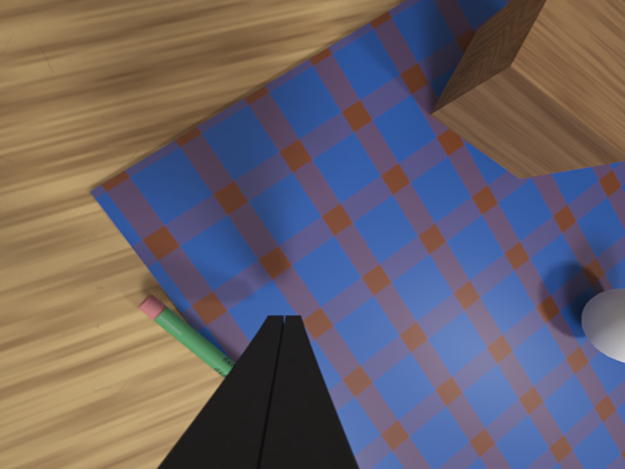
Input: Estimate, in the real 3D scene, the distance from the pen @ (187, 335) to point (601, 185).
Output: The actual distance between the pen @ (187, 335) and point (601, 185) is close to 248 mm.
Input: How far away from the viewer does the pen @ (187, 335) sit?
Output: The depth of the pen @ (187, 335) is 153 mm.
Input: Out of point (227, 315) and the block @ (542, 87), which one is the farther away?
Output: Between point (227, 315) and the block @ (542, 87), the more distant from the lens is point (227, 315).
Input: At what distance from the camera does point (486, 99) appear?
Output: Along the camera's viewing axis, point (486, 99) is 147 mm out.
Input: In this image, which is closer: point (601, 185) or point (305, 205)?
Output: In the comparison between point (601, 185) and point (305, 205), the closer to the camera is point (305, 205).
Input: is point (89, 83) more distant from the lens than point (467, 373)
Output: no
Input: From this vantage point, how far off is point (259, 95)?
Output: Point (259, 95) lies at roughly 163 mm from the camera.
